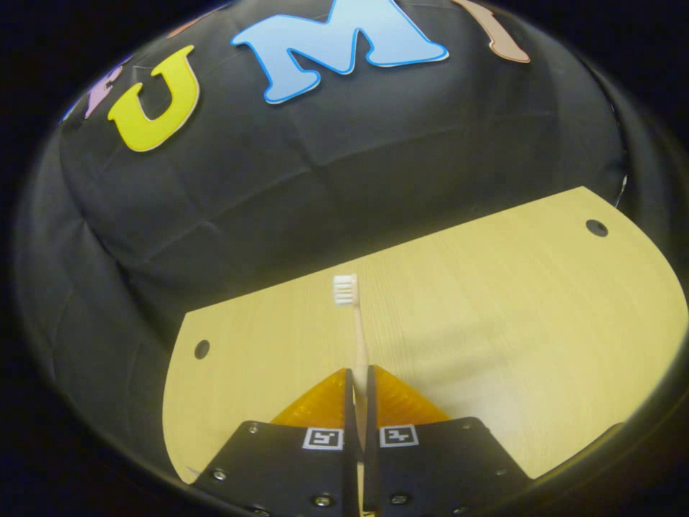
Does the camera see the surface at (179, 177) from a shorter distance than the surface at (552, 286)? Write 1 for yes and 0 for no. 0
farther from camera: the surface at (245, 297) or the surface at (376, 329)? surface at (245, 297)
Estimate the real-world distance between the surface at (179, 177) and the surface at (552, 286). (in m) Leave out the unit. 0.798
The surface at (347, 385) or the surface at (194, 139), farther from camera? surface at (194, 139)
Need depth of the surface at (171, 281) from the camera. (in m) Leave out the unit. 0.645
